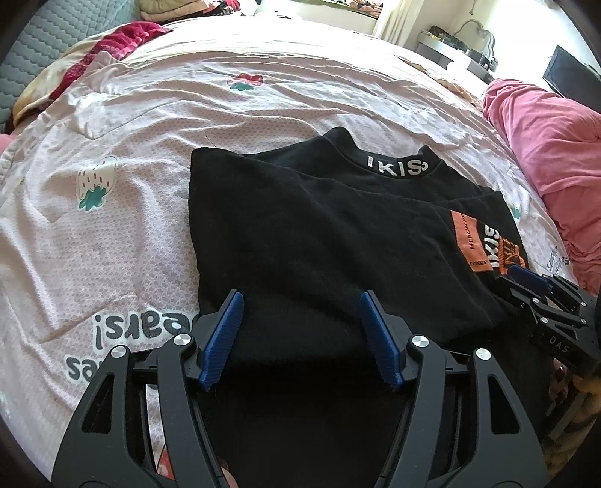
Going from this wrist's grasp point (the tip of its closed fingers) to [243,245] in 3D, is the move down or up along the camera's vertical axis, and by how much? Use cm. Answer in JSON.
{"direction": "up", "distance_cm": 3.1}

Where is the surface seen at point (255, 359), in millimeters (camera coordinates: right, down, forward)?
(-21, 56, 98)

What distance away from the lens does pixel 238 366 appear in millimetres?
98

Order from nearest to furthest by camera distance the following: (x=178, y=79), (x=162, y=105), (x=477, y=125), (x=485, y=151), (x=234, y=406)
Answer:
(x=234, y=406) → (x=162, y=105) → (x=178, y=79) → (x=485, y=151) → (x=477, y=125)

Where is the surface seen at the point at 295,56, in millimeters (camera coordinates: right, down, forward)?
(-9, -363, 355)

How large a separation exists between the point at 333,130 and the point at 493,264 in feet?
0.726

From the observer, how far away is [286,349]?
10.2cm

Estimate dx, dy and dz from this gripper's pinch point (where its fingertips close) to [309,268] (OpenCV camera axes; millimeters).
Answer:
(6, -18, 1)

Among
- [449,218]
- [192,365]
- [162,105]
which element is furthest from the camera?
[162,105]

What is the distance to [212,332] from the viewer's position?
8.1 centimetres

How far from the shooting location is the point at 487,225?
21.6 centimetres

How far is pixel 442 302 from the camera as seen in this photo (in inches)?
5.43

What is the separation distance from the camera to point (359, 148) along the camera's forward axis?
253mm

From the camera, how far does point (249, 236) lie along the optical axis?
0.451 ft

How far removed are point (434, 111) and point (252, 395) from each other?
1.775 ft

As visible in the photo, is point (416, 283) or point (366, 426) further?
point (416, 283)

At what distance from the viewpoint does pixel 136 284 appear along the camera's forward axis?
0.403ft

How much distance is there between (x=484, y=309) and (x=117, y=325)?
10.67 inches

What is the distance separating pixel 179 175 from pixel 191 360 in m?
0.160

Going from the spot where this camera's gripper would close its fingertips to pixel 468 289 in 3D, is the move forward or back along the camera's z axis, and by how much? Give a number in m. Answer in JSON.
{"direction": "forward", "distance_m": 0.022}

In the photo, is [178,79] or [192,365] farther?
[178,79]

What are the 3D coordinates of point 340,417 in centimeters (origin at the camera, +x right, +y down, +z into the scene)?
(2.2, 9.8, 9.9)

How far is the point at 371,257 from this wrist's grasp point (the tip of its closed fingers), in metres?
0.055

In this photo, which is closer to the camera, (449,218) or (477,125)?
(449,218)

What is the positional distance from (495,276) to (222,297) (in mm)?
237

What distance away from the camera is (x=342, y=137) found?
0.221 meters

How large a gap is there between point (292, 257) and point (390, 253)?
0.072 metres
